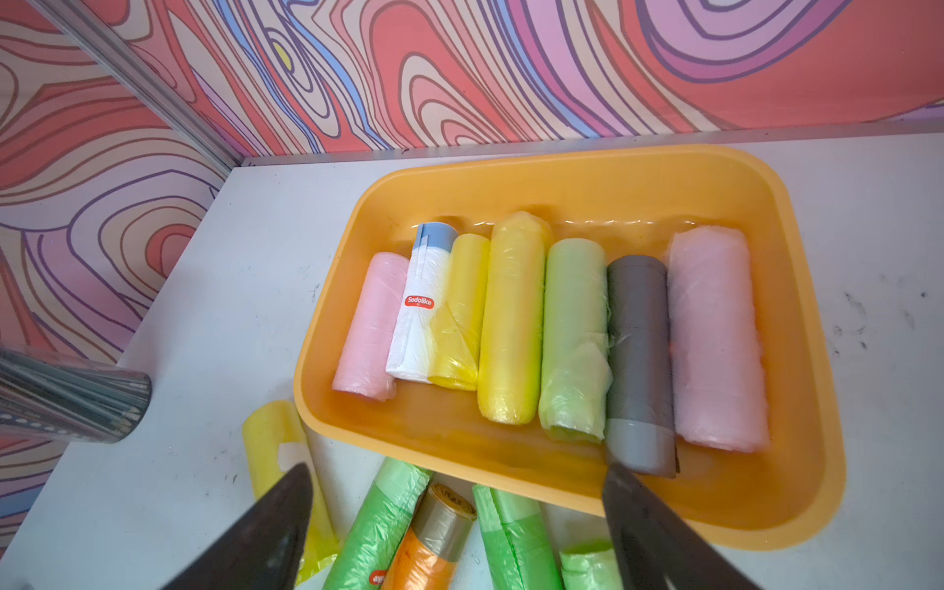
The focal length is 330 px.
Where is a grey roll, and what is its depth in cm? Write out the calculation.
Position in the image: (638, 358)
Opposite edges: (611, 368), (670, 365)
Apparent span = sqrt((670 - 611)^2 + (368 - 365)^2) = 59 px
Real span: about 4.1 cm
Distance = focal length * real span / apparent span = 330 * 4.1 / 59 = 22.9 cm
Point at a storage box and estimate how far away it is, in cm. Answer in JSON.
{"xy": [561, 173], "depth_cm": 29.7}
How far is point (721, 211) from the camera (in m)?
0.266
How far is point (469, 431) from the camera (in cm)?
28.9
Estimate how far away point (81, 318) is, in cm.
48.5
